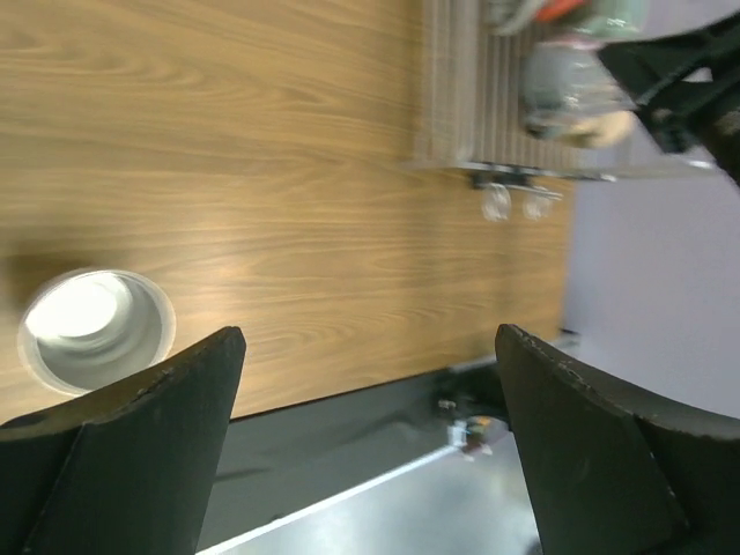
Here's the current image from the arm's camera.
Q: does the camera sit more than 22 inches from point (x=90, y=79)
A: No
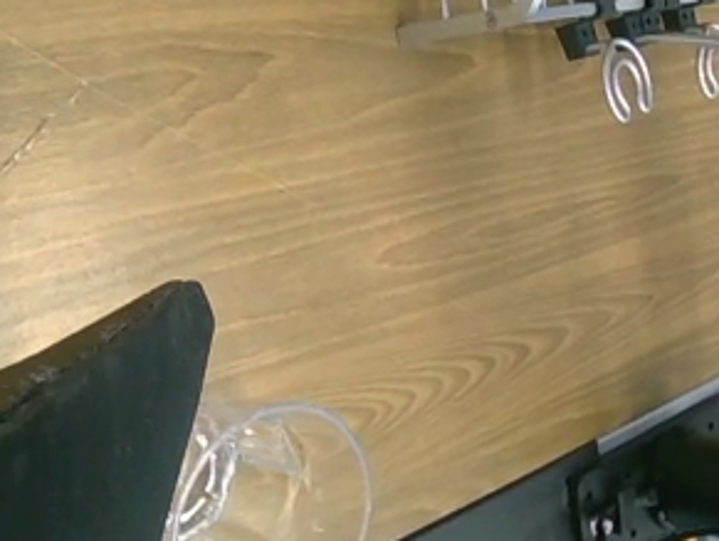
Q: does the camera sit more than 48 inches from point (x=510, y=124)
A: No
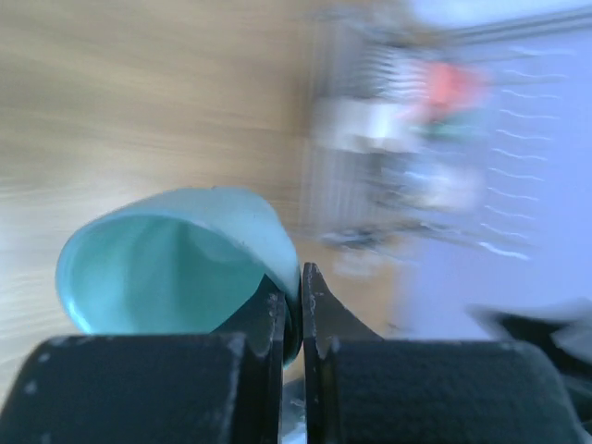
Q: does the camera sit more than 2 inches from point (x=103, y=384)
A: No
